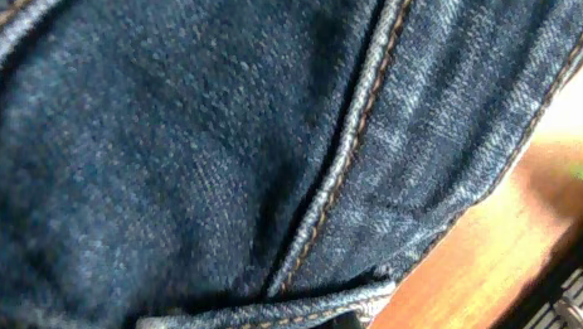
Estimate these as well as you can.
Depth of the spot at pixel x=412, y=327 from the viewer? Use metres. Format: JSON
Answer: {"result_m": 0.340}
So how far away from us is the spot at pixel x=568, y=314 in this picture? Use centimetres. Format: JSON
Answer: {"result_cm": 37.7}
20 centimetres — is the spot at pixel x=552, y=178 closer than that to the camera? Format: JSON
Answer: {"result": false}
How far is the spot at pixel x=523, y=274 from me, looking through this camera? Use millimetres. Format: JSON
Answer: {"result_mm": 373}
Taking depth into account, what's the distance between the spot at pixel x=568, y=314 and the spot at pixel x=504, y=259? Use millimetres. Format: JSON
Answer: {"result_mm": 103}
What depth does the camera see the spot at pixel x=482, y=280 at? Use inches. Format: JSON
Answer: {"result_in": 14.0}
